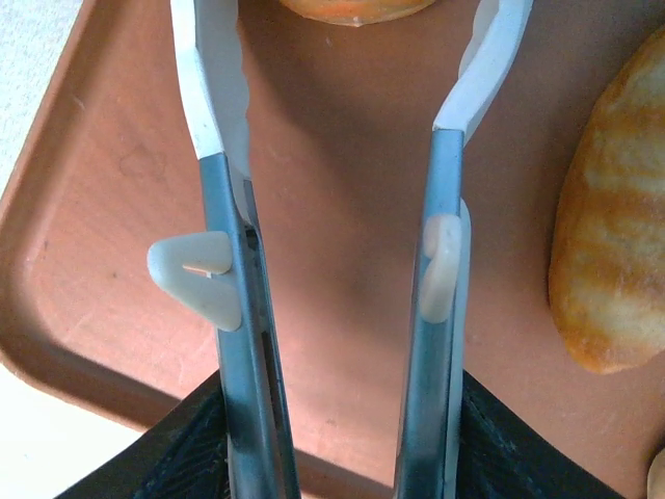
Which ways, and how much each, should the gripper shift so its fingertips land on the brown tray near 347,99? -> 0.1in to the right, 2.1in up, 3.0in forward
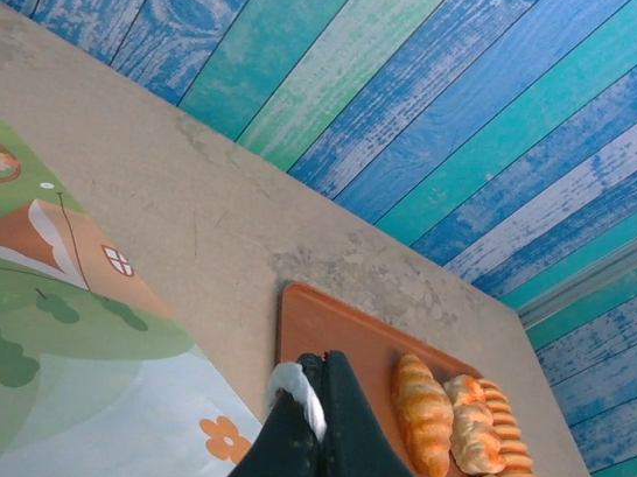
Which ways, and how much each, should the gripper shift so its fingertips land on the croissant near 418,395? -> 4.2in to the right, 12.7in down, 11.1in forward
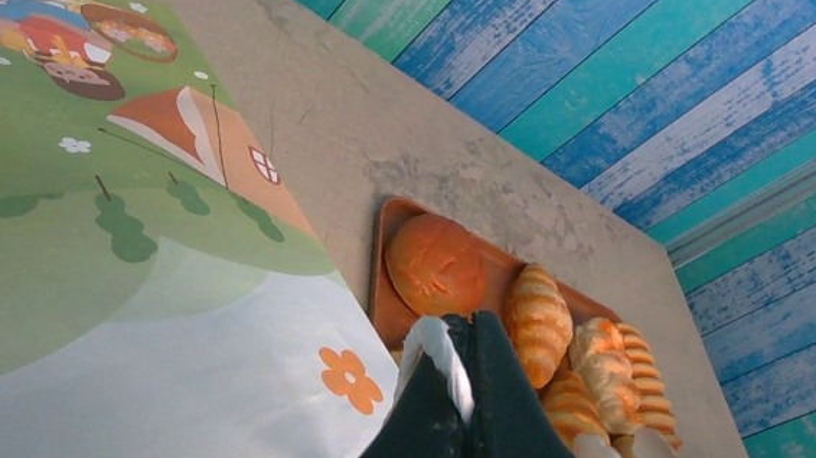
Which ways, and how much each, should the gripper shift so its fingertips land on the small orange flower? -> 1.4in to the left, 2.7in down, 2.0in forward
